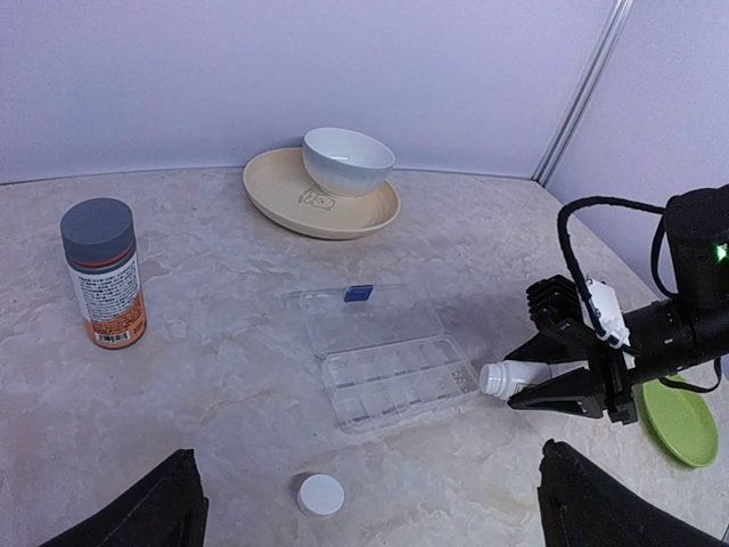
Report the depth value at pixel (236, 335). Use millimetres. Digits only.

319

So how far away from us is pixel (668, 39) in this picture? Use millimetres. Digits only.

552

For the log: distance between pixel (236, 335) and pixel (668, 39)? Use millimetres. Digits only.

921

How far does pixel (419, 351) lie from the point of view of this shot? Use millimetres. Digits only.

364

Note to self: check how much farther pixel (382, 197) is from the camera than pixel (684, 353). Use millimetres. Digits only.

313

